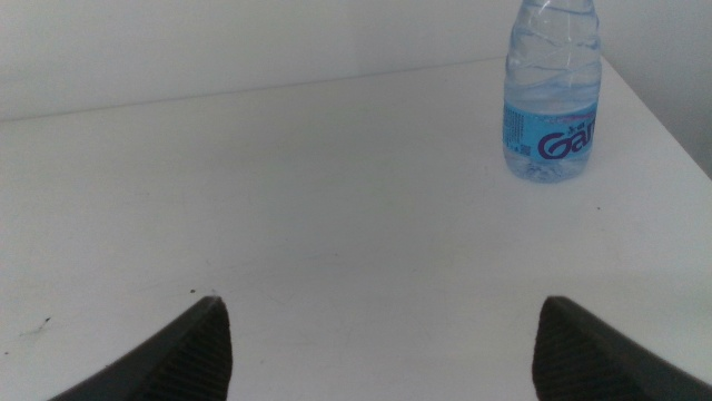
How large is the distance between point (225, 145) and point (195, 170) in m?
0.047

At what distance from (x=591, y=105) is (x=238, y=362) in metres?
0.287

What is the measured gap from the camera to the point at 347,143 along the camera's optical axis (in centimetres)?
48.4

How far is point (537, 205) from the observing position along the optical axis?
377 millimetres

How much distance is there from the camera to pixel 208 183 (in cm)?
46.0

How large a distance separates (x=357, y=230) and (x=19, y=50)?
51.6 cm

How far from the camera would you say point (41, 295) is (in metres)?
0.371

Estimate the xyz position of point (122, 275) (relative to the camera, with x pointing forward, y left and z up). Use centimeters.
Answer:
(37.7, 17.4, -5.7)

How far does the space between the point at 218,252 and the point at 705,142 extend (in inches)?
23.94

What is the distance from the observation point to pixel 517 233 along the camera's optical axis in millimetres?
356

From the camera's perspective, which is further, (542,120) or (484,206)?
(484,206)

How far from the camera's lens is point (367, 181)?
0.430 metres

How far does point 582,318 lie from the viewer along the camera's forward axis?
10.2cm

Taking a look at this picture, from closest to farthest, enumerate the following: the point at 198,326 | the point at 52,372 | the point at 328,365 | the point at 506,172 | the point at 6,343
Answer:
the point at 198,326 → the point at 328,365 → the point at 52,372 → the point at 6,343 → the point at 506,172

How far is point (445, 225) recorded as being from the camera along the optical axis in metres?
0.372

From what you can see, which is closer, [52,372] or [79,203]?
[52,372]

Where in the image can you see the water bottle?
(553, 94)

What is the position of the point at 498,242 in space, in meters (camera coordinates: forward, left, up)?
(0.351, -0.099, -0.030)
